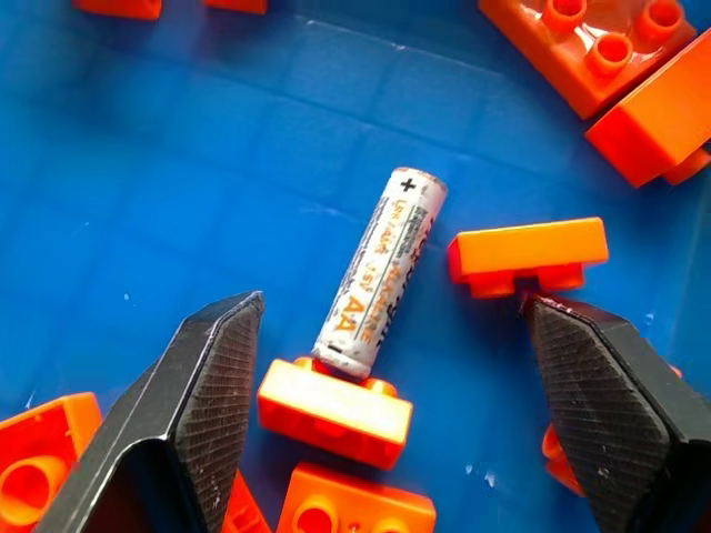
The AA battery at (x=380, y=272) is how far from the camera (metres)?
0.102
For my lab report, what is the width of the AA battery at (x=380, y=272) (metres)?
0.014
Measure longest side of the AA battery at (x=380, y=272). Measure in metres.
0.051
